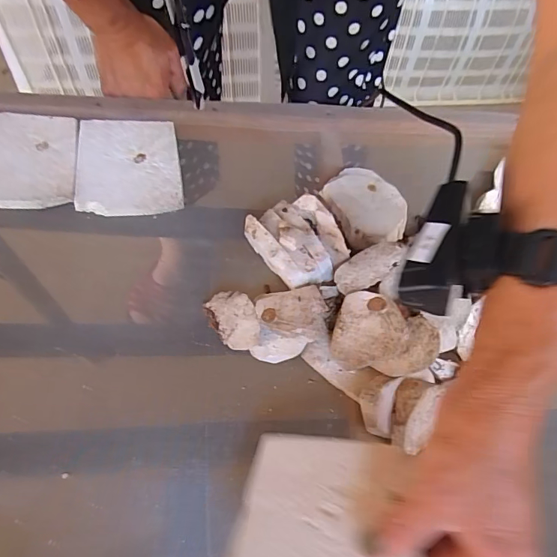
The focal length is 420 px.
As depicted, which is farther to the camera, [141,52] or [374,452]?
[141,52]

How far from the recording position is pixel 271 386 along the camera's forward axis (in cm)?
35.0

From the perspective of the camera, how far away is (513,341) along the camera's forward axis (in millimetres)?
203

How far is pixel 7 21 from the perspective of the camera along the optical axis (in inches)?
33.99

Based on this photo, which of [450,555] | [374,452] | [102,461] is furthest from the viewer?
[102,461]

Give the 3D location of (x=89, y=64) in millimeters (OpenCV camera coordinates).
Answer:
(-379, -419, 920)

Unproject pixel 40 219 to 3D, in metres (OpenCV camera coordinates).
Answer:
(-0.237, -0.055, 0.436)

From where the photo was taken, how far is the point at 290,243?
0.35 meters

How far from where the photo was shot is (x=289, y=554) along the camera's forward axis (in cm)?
22.7

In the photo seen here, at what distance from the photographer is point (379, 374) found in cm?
33.3

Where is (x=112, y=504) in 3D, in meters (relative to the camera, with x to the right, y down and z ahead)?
(-0.127, 0.174, 0.302)

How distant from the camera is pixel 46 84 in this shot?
3.127ft

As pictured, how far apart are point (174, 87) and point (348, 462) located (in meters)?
0.44

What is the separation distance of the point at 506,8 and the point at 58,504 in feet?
4.12

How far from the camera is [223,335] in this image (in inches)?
14.20

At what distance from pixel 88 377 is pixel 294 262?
0.20 m

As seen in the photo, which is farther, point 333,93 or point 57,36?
point 57,36

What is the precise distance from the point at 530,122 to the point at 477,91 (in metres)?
1.14

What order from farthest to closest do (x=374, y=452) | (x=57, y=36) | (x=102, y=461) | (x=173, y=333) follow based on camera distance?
(x=57, y=36) → (x=173, y=333) → (x=102, y=461) → (x=374, y=452)

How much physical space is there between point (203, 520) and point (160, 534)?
0.107ft

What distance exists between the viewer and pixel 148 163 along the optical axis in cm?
46.2

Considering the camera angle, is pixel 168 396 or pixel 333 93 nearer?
pixel 168 396

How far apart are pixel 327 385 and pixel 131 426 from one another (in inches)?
6.52
